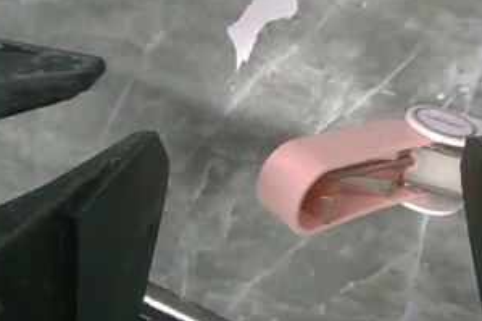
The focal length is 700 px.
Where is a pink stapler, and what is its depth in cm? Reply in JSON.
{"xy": [353, 170], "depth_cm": 20.2}
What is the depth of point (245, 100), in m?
0.25
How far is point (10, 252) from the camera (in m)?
0.08
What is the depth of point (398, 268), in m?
0.26
